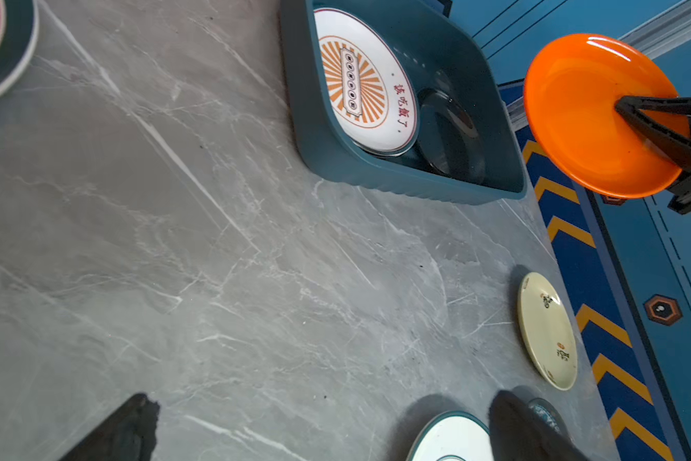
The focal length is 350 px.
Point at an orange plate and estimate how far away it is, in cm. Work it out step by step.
Pixel: (585, 69)
Endpoints: (597, 35), (605, 194)
Size in the image = √((605 − 597)² + (194 − 35)²) = 159 px
Actual size ≈ 14.2 cm
Depth = focal length × actual size ÷ size in the image = 350 × 14.2 ÷ 159 = 31.3 cm
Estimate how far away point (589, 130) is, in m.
0.316
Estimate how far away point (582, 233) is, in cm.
66.9
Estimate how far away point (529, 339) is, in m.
0.477
